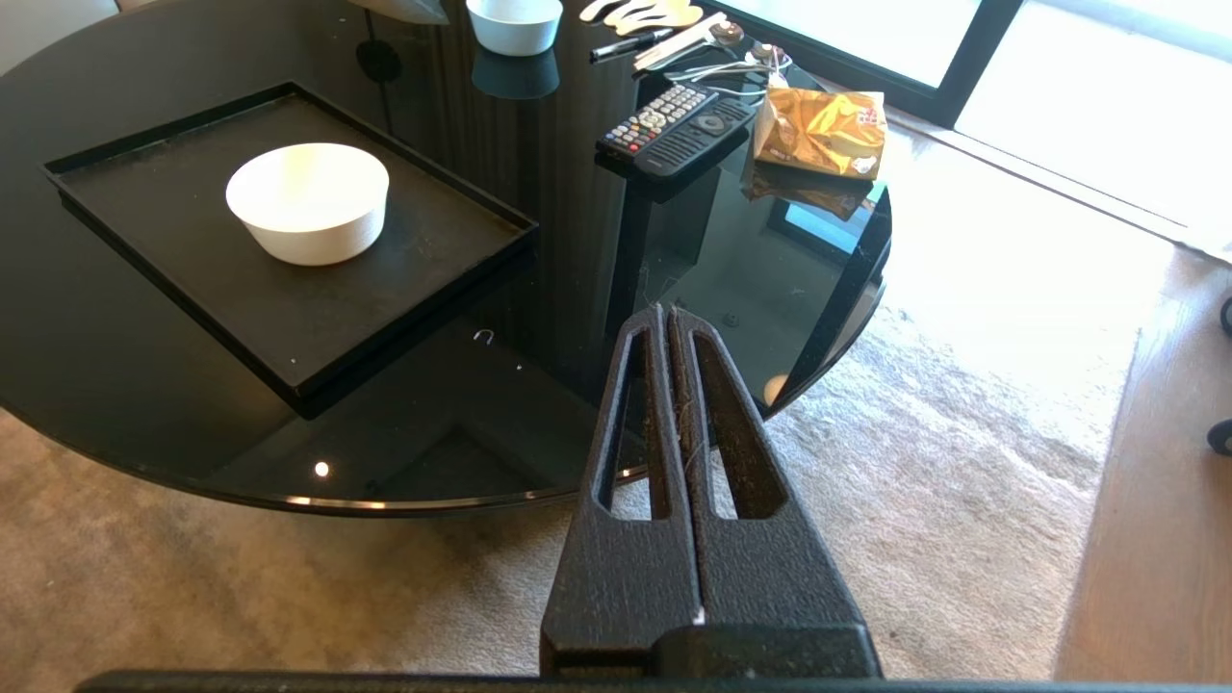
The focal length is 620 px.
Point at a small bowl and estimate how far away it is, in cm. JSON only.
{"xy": [305, 193], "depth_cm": 55.3}
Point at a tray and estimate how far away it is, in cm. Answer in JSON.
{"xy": [305, 320], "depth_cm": 47.1}
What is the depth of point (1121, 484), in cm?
101.3
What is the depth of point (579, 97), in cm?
74.6
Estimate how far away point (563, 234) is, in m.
0.577
